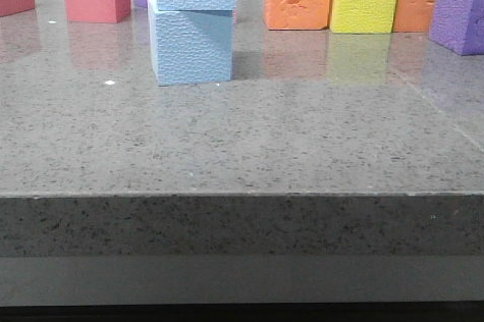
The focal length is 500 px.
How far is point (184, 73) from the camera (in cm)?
39.3
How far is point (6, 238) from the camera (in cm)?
26.6
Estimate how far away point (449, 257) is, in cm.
29.6
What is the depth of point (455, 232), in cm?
26.3
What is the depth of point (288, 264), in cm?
29.5
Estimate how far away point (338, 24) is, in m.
0.527
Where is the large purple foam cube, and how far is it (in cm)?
(472, 15), 44.3 cm
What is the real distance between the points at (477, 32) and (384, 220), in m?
0.277
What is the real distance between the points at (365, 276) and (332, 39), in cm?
29.7
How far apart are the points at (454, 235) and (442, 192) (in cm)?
2.8
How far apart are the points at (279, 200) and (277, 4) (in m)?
0.327
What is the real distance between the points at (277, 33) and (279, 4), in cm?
3.0
